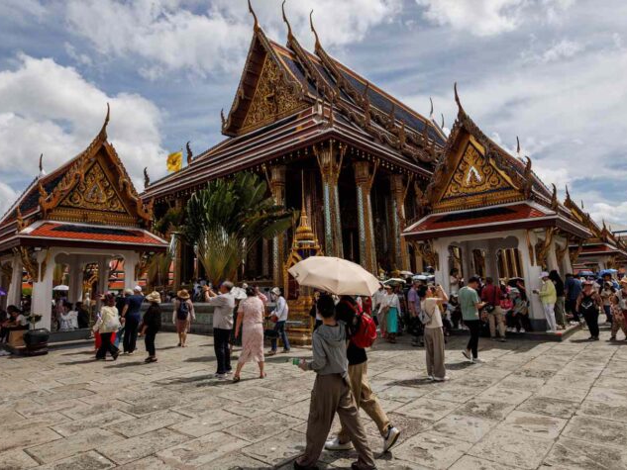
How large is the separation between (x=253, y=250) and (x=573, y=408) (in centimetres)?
1499

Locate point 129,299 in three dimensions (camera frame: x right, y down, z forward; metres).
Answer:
(-3.70, 1.29, 7.69)

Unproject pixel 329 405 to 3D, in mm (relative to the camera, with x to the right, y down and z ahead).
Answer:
(109, 1226, 2857)

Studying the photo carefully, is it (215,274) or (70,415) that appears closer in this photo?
(70,415)

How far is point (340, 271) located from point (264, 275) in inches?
540

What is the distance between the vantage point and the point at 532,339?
884 centimetres

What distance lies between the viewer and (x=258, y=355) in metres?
5.80

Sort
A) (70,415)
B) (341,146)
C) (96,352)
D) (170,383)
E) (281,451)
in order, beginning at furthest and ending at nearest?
(341,146)
(96,352)
(170,383)
(70,415)
(281,451)

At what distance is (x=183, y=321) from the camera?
8.86 m

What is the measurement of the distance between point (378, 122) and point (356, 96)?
6.65ft

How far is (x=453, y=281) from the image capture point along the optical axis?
10.6 m

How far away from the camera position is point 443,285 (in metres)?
10.3

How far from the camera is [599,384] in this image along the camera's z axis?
512 cm

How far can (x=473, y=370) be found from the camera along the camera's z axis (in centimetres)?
602

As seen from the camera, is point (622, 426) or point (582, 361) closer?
point (622, 426)

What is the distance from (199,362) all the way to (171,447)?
3.93 meters

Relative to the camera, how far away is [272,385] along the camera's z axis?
5323mm

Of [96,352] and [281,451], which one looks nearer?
[281,451]

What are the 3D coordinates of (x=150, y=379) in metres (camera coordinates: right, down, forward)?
(-2.43, 2.14, 5.71)

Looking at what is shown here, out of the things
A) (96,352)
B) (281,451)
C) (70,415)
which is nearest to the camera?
(281,451)

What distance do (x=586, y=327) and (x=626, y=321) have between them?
321 centimetres

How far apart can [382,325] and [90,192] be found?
336 inches

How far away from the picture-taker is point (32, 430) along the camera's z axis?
11.8ft
